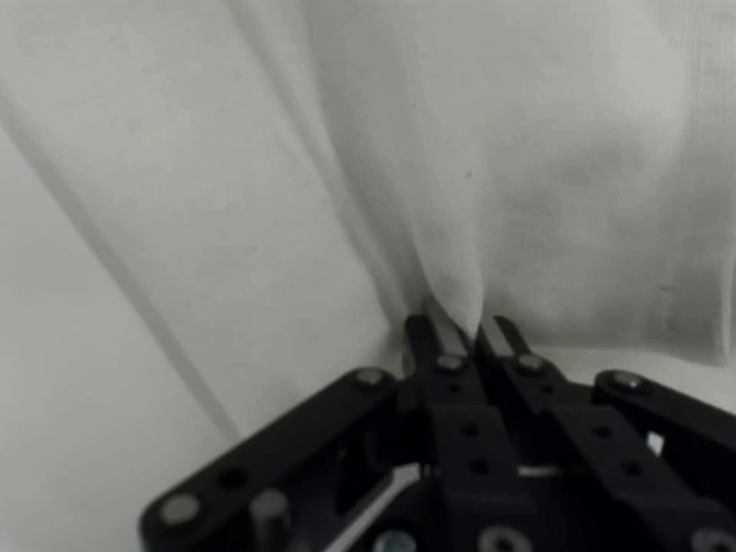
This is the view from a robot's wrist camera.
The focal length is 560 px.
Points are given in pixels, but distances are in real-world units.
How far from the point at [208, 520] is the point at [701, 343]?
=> 16.4 centimeters.
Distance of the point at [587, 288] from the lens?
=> 17.4 centimeters.
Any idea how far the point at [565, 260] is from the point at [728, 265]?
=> 5.1 centimeters.
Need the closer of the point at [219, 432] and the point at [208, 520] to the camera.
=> The point at [208, 520].
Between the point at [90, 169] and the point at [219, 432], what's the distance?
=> 8.9 centimeters.
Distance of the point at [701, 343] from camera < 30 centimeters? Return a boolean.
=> True
